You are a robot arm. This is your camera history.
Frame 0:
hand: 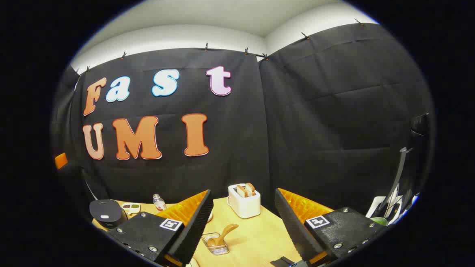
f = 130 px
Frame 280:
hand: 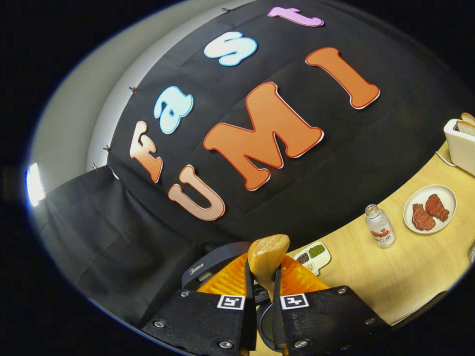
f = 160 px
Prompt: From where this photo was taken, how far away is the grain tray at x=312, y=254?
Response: Looks like 50.6cm.

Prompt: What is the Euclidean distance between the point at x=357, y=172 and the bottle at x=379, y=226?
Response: The distance is about 27.1cm.

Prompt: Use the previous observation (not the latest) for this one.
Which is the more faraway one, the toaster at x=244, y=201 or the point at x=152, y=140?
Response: the point at x=152, y=140

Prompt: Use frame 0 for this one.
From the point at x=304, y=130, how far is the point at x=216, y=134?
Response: My estimate is 58.1cm.

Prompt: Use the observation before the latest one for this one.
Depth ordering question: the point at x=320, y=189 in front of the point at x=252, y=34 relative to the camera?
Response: yes

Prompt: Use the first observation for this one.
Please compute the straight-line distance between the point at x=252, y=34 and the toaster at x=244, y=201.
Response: It comes to 193.4cm.

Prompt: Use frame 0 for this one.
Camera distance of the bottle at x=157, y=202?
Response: 47.1cm or so.

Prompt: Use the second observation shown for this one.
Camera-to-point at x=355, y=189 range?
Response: That's 47.2cm.

